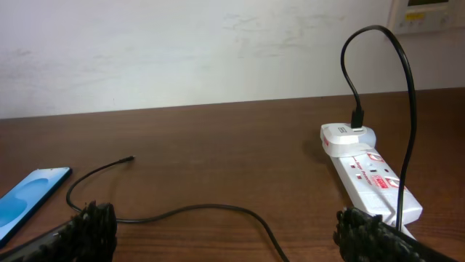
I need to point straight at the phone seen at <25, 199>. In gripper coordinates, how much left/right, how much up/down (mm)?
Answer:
You'd move 316 mm left and 173 mm down.
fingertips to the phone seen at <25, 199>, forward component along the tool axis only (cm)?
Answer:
About 20.8 cm, forward only.
